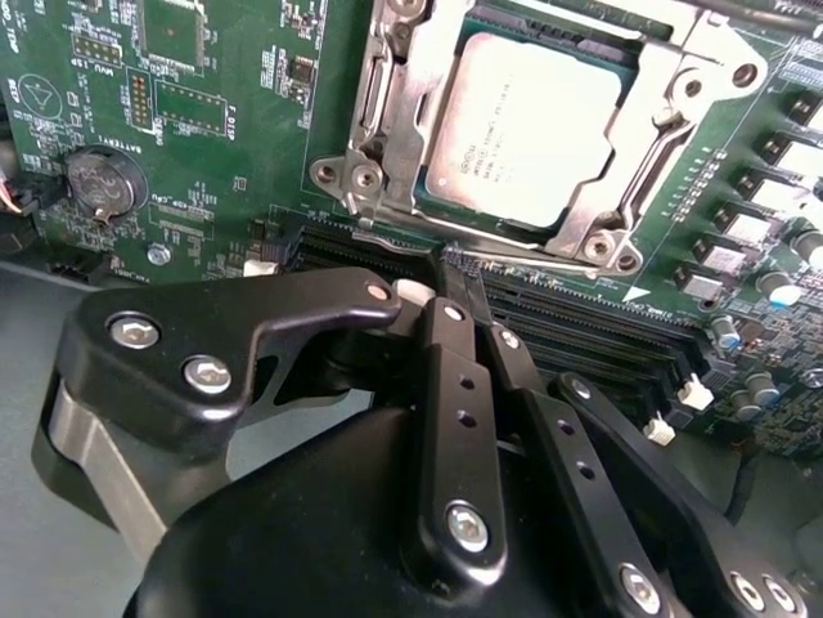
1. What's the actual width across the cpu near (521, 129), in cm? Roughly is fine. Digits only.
4
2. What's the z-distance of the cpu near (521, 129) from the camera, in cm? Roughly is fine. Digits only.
13
